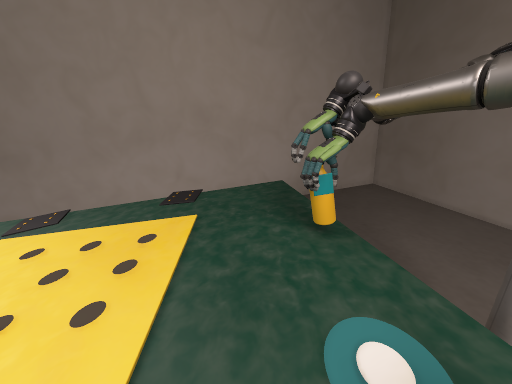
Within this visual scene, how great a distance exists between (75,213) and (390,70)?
373.6cm

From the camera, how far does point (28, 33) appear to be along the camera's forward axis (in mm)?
1939

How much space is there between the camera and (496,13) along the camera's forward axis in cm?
168.4

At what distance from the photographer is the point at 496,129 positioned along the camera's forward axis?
1.79 meters

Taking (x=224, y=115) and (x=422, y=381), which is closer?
(x=422, y=381)

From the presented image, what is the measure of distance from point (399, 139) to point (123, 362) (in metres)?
3.44

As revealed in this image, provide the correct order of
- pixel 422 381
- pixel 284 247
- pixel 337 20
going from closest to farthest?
pixel 422 381, pixel 284 247, pixel 337 20

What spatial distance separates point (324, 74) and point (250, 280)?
2980mm

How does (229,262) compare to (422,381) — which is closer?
(422,381)

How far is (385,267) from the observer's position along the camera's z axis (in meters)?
0.46

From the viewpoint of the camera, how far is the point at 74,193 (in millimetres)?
2445

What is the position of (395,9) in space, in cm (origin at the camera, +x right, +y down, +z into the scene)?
(179.7, -235.0, 252.0)

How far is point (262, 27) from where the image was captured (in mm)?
2335

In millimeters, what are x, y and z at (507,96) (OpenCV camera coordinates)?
(362, -137, 282)

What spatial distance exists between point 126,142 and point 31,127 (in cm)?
93.1

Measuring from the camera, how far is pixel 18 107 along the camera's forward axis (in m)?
2.09

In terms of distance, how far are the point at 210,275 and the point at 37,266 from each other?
1.776ft

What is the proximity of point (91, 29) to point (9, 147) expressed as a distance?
158.3cm

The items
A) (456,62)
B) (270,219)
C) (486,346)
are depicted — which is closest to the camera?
(486,346)

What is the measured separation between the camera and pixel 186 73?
2314 mm

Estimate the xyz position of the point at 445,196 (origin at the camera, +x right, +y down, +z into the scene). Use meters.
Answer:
(2.213, 0.053, 2.286)

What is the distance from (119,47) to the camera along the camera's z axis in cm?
211.6

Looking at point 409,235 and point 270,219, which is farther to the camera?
point 409,235
